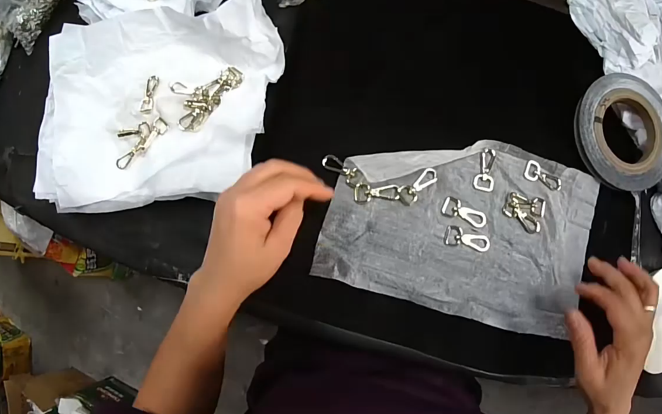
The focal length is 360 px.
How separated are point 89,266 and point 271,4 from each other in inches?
36.98

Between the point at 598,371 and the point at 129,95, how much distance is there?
22.27 inches

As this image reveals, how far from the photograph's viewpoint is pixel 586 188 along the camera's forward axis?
0.34 meters

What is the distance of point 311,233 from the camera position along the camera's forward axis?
37.0 centimetres

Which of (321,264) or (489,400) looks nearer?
(321,264)

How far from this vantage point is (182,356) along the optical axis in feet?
0.94

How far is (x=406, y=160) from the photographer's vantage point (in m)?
0.36

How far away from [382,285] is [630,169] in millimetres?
326

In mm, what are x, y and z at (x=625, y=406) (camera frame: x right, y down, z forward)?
(264, 179, 202)

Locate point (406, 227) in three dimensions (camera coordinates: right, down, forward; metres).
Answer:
(0.078, 0.021, 0.364)

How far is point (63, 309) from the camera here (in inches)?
47.55

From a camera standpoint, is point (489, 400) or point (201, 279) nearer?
point (201, 279)

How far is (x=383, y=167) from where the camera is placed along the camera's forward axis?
13.79 inches

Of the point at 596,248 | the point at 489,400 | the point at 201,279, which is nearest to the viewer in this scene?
the point at 201,279

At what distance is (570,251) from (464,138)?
0.21 meters

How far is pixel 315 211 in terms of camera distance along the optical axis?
0.37m

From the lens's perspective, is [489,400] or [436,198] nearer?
[436,198]

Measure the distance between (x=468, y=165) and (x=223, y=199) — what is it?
254 mm

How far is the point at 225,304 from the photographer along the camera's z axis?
0.927 ft

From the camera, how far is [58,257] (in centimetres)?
81.1

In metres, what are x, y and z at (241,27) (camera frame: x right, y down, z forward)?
(-0.098, -0.194, 0.346)

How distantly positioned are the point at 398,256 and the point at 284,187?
0.14 metres

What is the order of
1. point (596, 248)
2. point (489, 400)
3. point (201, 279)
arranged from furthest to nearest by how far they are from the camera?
point (489, 400) → point (596, 248) → point (201, 279)
